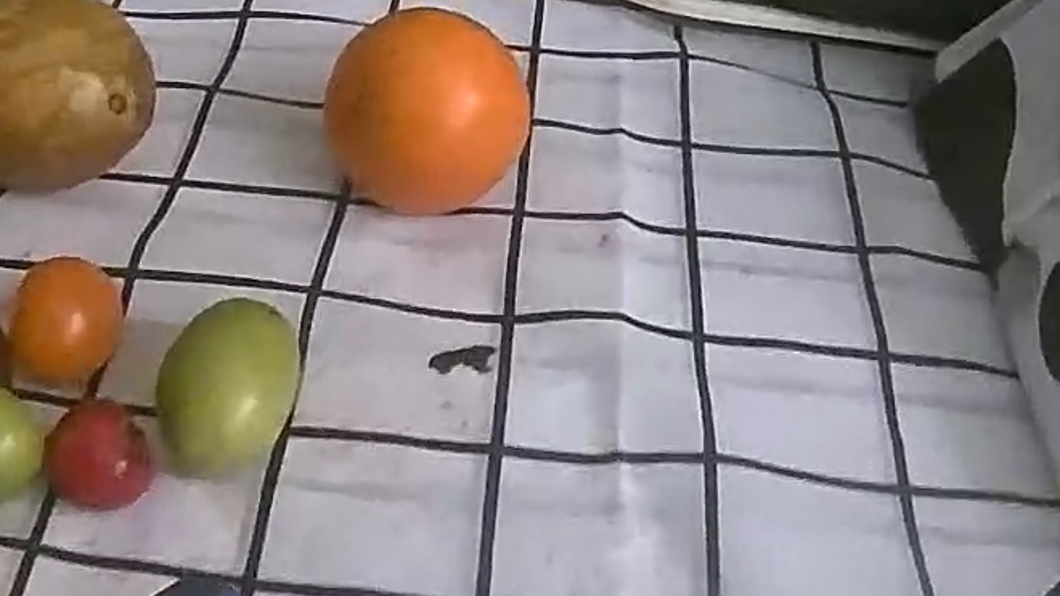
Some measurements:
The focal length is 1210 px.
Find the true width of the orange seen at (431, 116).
I'd put it at 50 millimeters.

